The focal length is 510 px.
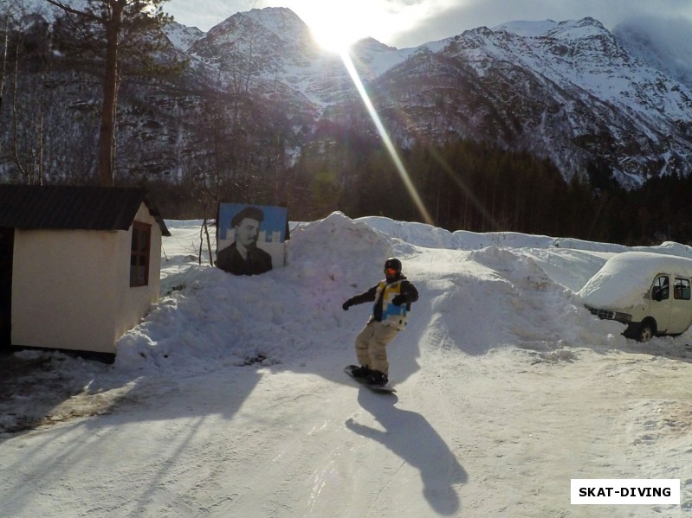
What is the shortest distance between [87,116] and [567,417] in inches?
1092

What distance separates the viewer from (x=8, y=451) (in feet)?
14.9

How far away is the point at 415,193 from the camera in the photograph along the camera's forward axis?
163 feet

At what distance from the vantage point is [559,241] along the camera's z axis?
27182 mm

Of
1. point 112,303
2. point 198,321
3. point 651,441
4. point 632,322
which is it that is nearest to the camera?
point 651,441

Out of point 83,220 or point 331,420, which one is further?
point 83,220

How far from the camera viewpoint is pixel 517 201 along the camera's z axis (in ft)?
175

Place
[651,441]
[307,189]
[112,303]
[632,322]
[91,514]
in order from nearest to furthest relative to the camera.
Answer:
[91,514], [651,441], [112,303], [632,322], [307,189]

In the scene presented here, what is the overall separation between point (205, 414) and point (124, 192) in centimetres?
471

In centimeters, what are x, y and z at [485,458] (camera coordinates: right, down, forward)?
(130, 186, 473)

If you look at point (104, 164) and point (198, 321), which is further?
point (104, 164)

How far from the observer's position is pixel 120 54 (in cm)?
1421

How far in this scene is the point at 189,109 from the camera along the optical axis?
25727 millimetres

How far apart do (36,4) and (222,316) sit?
17.1 m

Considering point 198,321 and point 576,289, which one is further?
point 576,289

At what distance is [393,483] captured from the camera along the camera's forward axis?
4.26 metres

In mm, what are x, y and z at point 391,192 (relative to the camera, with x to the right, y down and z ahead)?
(4446, -6589, 50253)

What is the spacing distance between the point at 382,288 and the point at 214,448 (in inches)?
126

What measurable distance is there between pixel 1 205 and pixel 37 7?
14.5 meters

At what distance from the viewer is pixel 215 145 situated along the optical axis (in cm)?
1634

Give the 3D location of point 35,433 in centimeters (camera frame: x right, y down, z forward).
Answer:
(-311, 175, 508)

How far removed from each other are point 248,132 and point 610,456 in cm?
1571

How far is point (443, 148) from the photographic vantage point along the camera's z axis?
193 ft
